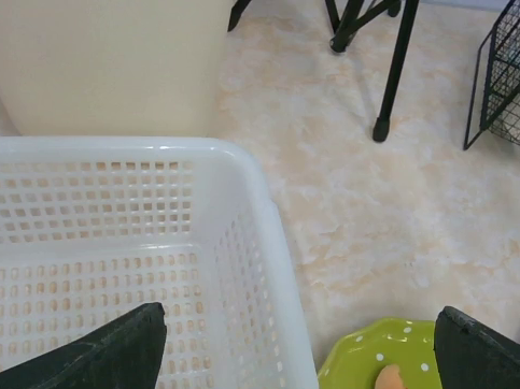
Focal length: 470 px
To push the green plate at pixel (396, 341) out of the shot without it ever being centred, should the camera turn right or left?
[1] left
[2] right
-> [1] left
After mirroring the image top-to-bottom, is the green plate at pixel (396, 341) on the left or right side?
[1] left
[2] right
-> [2] right
